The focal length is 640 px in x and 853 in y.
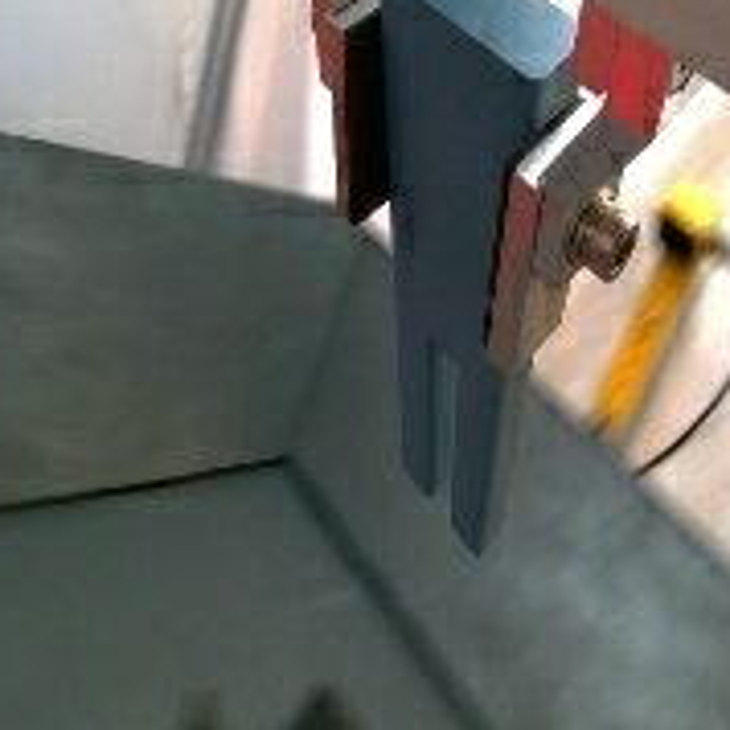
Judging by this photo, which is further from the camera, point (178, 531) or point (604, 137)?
point (178, 531)

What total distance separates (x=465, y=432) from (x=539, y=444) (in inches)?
16.03

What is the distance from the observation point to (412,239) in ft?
0.501

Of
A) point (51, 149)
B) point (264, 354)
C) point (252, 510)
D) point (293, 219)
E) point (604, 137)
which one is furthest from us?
point (293, 219)

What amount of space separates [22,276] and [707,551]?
0.544 m

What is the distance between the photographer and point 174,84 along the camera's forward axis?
1.066m

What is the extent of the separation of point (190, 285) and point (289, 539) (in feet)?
0.618

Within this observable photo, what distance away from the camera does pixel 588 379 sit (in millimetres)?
647

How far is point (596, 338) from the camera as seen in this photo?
64.8 cm

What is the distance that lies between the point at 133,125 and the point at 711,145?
0.847 metres

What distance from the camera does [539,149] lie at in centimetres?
10.4

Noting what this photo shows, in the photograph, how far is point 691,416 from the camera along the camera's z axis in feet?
1.923

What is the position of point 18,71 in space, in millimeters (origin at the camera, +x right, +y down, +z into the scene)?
(-483, -307, 927)

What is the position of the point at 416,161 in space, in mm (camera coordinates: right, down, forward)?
(11, -32, 137)

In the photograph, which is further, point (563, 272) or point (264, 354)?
point (264, 354)

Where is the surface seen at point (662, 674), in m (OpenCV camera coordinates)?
(0.221, 0.172, 0.458)

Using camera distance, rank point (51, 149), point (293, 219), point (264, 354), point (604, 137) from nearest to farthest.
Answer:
point (604, 137) → point (51, 149) → point (264, 354) → point (293, 219)

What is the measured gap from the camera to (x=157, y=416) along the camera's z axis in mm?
541

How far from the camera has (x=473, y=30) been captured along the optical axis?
0.110 m

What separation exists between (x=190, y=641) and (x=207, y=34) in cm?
80.9

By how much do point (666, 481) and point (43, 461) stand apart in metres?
0.537

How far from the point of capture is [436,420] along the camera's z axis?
0.198 m

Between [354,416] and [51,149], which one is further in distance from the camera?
[354,416]
